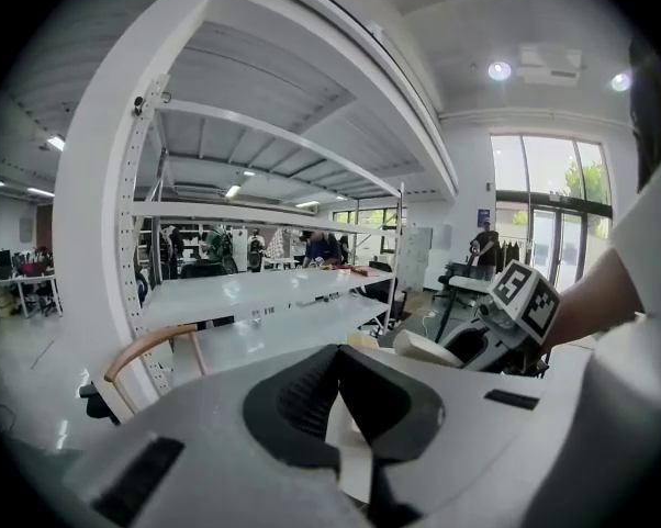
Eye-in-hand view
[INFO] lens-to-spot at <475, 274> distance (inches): 102
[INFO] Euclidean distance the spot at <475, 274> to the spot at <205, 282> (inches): 158
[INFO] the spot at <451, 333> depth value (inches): 9
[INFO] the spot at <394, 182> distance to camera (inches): 152
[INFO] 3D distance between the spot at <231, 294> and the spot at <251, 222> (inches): 24
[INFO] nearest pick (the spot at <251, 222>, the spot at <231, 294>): spot at <231, 294>
